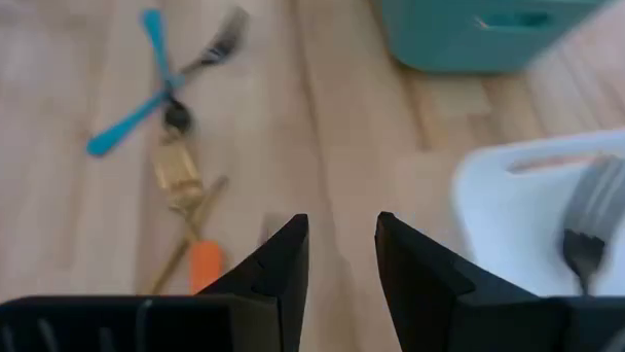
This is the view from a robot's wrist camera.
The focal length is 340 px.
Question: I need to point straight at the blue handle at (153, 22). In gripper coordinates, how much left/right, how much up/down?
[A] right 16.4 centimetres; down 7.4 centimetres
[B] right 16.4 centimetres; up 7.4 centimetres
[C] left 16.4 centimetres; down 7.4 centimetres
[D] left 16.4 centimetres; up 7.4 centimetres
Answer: [D] left 16.4 centimetres; up 7.4 centimetres

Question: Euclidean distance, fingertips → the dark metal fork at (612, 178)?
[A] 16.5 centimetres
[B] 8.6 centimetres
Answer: [A] 16.5 centimetres

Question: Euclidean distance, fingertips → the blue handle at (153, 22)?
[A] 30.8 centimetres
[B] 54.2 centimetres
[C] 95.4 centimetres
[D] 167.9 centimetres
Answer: [A] 30.8 centimetres

